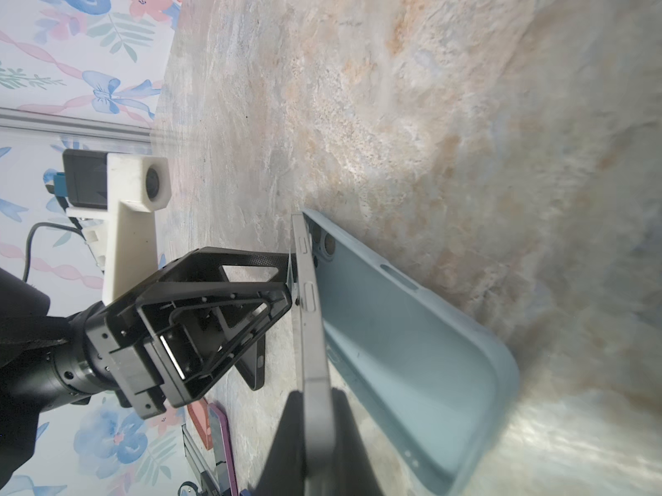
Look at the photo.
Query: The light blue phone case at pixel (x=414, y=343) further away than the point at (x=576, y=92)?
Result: yep
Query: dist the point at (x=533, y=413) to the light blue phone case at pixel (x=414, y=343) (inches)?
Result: approximately 2.0 inches
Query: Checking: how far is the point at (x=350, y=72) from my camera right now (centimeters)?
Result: approximately 16.1 centimeters
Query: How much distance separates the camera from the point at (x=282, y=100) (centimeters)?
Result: approximately 21.6 centimeters
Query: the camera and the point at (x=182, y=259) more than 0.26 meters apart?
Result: nope
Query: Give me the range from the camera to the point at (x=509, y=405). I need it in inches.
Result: approximately 4.4 inches
